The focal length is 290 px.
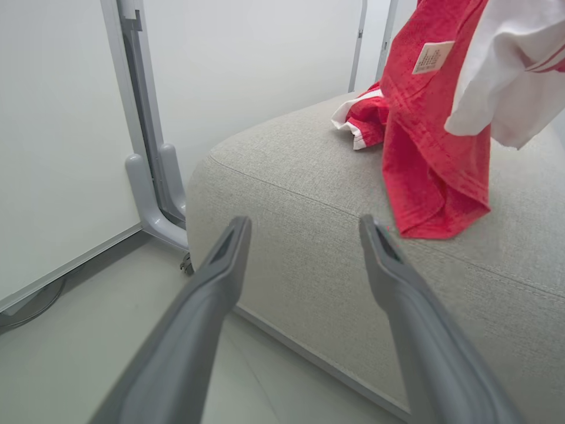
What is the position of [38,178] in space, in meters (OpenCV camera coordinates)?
(-0.400, -0.055, 0.498)

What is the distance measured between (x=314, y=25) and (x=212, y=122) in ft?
1.780

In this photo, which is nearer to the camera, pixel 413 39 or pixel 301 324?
pixel 413 39

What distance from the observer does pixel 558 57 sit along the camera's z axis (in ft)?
0.475

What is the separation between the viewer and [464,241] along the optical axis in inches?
10.02

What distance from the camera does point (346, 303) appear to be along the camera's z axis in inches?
12.42

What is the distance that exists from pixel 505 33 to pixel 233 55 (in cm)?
70.2

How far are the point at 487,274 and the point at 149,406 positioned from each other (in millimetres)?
277

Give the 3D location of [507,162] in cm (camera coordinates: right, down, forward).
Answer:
(30.8, -6.7, 35.4)

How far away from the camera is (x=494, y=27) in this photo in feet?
0.519

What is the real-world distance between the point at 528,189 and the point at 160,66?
2.196ft

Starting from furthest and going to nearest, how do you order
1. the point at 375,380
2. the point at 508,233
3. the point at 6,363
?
the point at 6,363 → the point at 375,380 → the point at 508,233

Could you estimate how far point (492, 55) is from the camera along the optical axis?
0.516ft

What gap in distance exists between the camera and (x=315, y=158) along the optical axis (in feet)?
1.202

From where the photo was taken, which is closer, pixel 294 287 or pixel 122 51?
pixel 294 287

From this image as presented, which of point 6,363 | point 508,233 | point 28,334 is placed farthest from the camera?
point 28,334

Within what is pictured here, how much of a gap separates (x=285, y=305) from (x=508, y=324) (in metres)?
0.251

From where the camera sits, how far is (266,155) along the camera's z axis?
38.9 centimetres

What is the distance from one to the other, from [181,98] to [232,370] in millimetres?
571

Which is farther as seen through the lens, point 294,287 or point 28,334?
point 28,334

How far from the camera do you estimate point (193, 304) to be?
7.3cm

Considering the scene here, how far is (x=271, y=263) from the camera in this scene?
1.203 feet

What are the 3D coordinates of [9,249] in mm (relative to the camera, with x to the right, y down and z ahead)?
(-446, 61, 498)
